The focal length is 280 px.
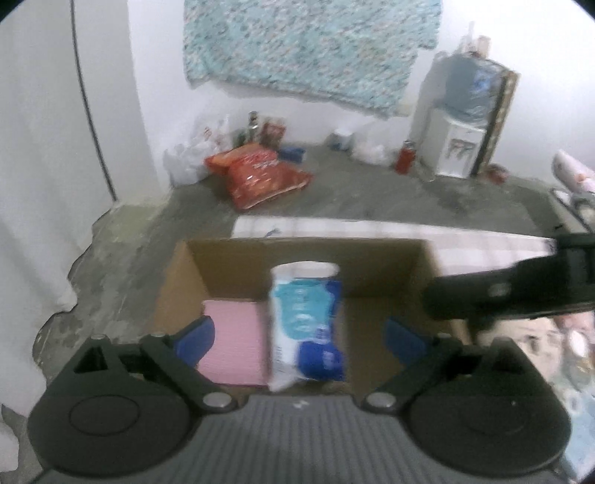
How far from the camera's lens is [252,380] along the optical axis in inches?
10.62

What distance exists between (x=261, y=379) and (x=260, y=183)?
3.188ft

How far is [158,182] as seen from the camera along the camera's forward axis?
3.809 ft

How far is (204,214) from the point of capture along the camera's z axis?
1131 mm

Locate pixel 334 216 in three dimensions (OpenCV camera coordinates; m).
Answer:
(0.149, -0.142, 1.156)

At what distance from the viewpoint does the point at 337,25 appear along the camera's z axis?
1.10 metres

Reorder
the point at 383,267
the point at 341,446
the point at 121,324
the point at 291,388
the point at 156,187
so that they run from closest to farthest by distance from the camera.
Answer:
the point at 341,446 < the point at 291,388 < the point at 383,267 < the point at 121,324 < the point at 156,187

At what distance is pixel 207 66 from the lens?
1.25m

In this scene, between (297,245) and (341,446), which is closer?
(341,446)

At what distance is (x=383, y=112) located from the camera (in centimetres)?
145.0

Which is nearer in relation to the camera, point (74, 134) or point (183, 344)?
point (183, 344)

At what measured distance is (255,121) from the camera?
1.45m

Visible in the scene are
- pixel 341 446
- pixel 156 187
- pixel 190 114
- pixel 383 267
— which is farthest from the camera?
pixel 190 114

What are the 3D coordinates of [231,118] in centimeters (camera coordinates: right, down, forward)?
(-39.4, -77.0, 146.6)

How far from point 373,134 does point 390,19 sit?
727 mm

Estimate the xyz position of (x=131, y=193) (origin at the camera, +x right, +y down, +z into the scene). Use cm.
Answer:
(-83.9, -28.5, 119.2)

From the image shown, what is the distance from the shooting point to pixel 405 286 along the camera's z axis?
1.121 ft

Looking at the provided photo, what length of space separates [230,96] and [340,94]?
2.058 feet

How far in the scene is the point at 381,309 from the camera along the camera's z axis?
0.35m

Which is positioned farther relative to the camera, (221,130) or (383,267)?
(221,130)

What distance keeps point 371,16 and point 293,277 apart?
4.942ft

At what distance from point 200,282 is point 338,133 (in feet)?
4.78

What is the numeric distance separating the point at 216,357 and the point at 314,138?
155.1 centimetres
